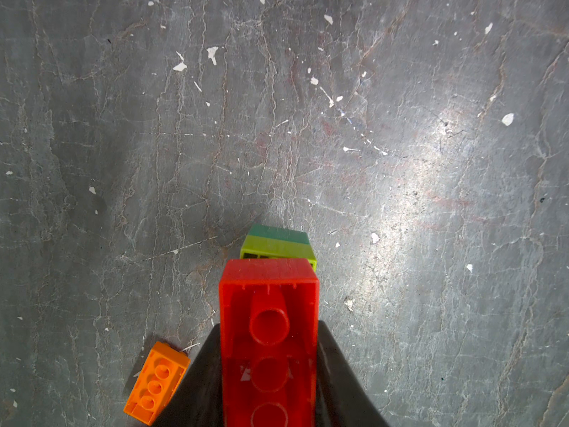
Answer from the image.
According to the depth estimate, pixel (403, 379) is 20.2 cm from the camera.
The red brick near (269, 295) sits 7.3 cm from the camera.
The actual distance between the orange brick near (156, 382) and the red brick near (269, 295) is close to 18.7 cm.
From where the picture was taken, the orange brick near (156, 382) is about 19.2 cm away.
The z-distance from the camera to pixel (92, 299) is 19.3 cm.
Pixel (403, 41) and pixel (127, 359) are 31.2 cm apart.
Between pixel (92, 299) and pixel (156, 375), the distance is 7.9 cm.
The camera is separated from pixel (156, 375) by 19.0 cm.
